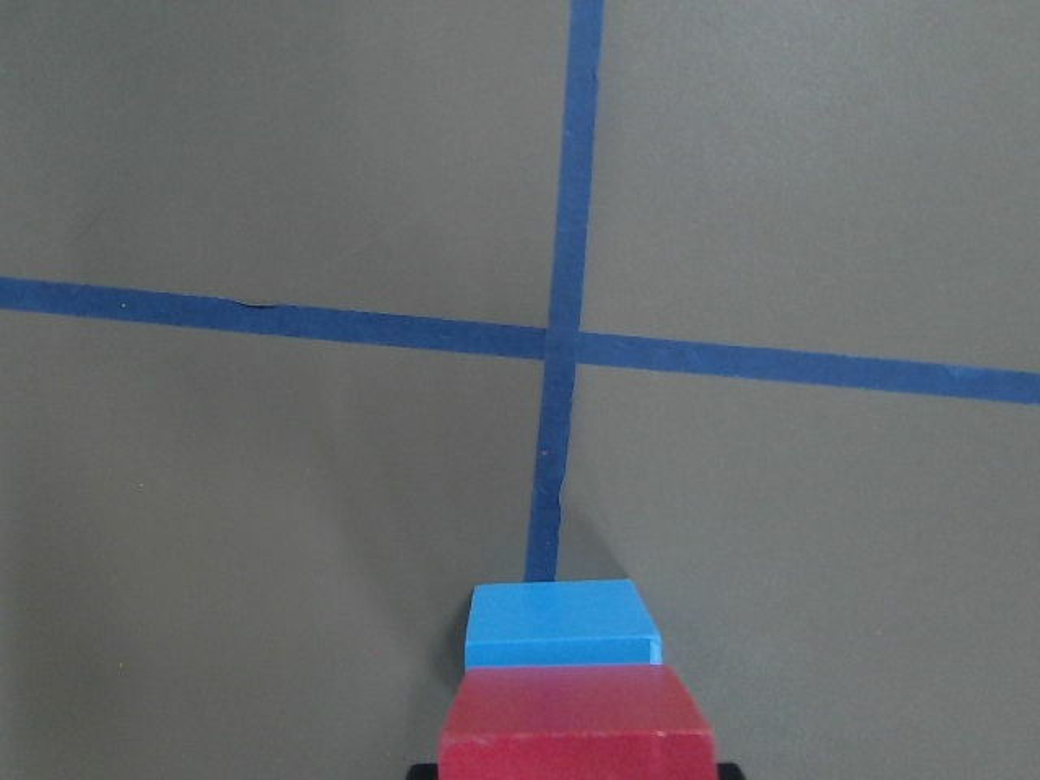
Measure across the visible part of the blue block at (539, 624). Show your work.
Physical size: about 4.9 cm
Endpoints: (468, 626), (653, 621)
Apparent size = sqrt((653 - 468)^2 + (626 - 621)^2) = 185 px
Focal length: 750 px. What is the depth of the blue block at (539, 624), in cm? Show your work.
Distance from the camera = focal length * physical size / apparent size = 750 * 4.9 / 185 = 19.9 cm
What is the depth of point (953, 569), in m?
0.240
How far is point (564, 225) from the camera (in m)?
0.234
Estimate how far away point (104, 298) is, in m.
0.235
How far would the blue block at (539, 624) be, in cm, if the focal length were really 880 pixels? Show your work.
Distance from the camera = focal length * physical size / apparent size = 880 * 4.9 / 185 = 23.3 cm
